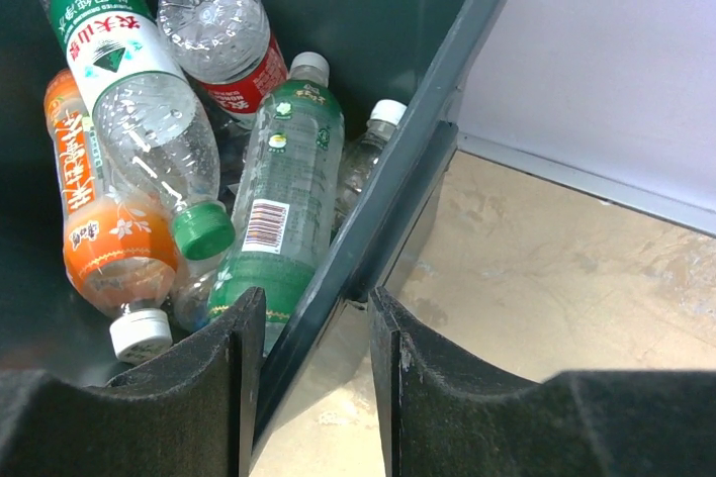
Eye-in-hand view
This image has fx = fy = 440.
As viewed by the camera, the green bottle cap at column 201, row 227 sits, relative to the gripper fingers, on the left.
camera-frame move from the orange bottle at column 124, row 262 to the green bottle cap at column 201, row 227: 4.6cm to the right, 1.8cm up and 1.4cm back
